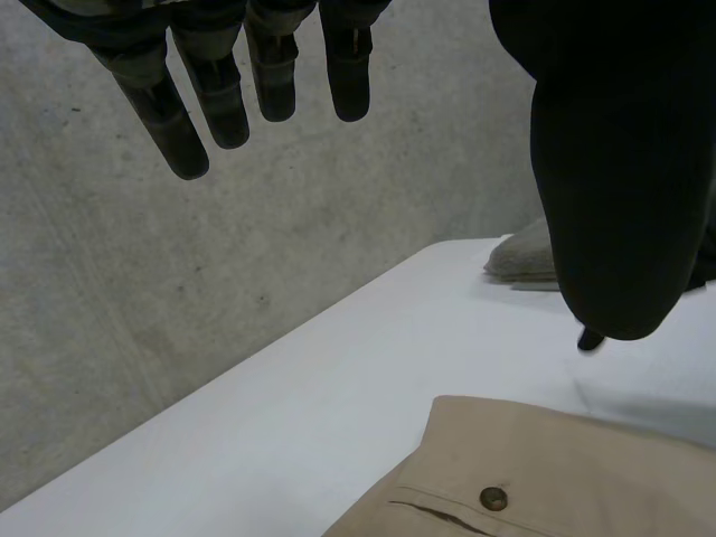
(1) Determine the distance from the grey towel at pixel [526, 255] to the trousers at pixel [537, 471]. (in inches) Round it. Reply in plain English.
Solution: The Euclidean distance from the grey towel at pixel [526, 255] to the trousers at pixel [537, 471] measures 14 inches.
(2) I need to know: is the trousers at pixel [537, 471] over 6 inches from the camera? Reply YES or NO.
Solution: YES
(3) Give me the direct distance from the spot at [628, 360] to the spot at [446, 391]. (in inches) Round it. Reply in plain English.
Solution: The spot at [446, 391] lies at a distance from the spot at [628, 360] of about 7 inches.
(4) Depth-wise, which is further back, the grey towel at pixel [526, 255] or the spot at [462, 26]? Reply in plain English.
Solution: Checking the grey towel at pixel [526, 255] against the spot at [462, 26], the farther from the camera turns out to be the spot at [462, 26].
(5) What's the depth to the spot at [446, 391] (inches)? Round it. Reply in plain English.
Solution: The spot at [446, 391] sits 18 inches from the camera.
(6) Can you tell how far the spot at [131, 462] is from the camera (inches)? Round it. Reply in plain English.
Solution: From where the picture was taken, the spot at [131, 462] is about 21 inches away.
